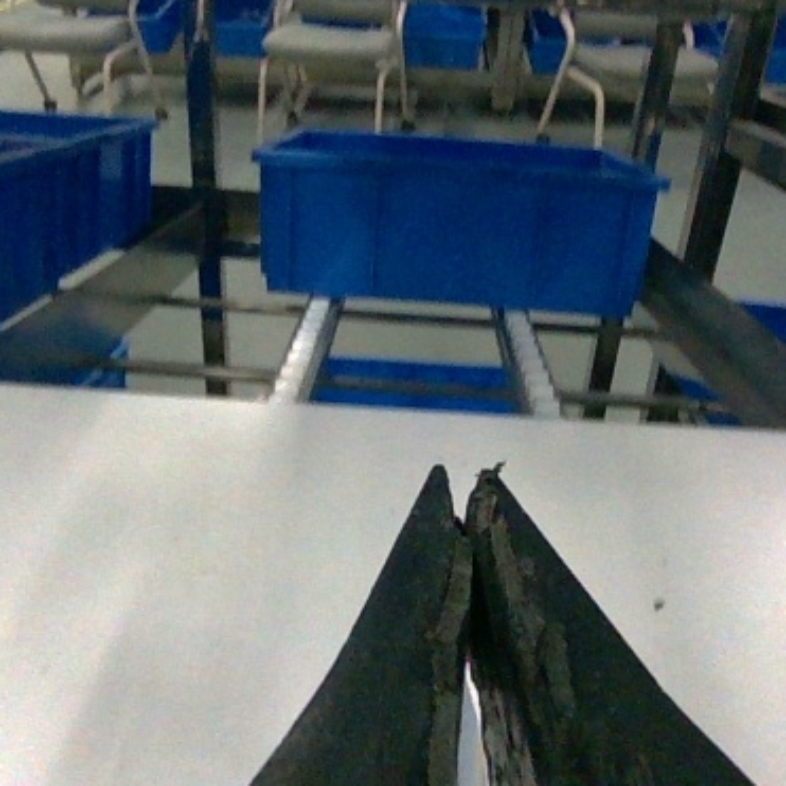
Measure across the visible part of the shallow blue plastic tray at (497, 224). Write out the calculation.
Physical size ≈ 44.8 cm
Endpoints: (262, 207), (648, 235)
Size in the image = sqrt((648 - 262)^2 + (235 - 207)^2) = 387 px
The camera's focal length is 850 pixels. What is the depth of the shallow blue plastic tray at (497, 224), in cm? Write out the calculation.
Distance from the camera = focal length * physical size / size in the image = 850 * 44.8 / 387 = 98.4 cm
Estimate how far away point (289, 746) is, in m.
0.062
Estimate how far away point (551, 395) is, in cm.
77.1
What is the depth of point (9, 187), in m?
0.829
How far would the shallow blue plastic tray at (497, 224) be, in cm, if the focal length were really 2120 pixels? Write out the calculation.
Distance from the camera = focal length * physical size / size in the image = 2120 * 44.8 / 387 = 245.4 cm
